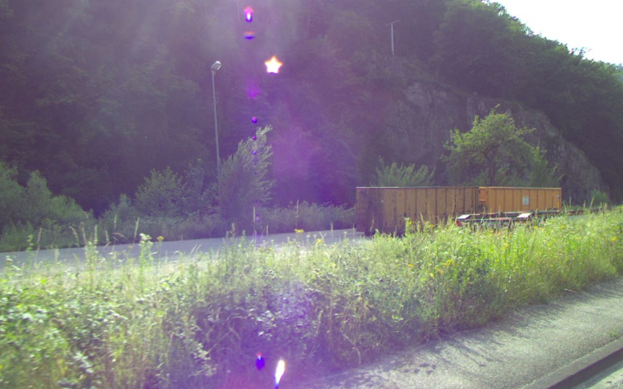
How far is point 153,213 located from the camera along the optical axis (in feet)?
98.4

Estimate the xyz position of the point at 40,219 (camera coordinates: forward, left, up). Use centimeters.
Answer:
(2962, 1517, -137)

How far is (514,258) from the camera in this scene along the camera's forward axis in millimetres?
7984

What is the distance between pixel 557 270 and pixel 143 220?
24.3 meters

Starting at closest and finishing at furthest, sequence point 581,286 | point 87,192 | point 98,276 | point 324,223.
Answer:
point 581,286 → point 98,276 → point 324,223 → point 87,192

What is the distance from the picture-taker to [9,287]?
11459mm

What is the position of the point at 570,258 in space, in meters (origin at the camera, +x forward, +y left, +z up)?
(8.84, -3.84, -0.93)

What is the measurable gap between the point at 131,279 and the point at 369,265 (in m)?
7.38

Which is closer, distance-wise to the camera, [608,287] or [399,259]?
[399,259]

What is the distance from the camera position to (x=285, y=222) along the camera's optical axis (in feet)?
95.4

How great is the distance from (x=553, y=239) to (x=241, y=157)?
19.3 metres

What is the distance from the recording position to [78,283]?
1191 centimetres

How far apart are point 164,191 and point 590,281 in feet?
95.1

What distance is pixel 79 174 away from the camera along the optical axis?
7135 centimetres

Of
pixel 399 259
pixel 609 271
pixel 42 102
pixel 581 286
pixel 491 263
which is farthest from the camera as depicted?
pixel 42 102

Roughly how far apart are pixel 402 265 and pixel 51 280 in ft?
30.4

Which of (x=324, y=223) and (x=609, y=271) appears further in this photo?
(x=324, y=223)

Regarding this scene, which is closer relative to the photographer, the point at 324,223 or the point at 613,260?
the point at 613,260

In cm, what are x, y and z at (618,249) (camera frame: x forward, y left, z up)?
(1027, -527, -91)

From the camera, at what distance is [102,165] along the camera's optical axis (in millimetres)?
69998

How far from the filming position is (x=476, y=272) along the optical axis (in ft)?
23.1

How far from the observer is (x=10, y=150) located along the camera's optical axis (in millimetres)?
70260

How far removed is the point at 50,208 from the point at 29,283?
20795 mm
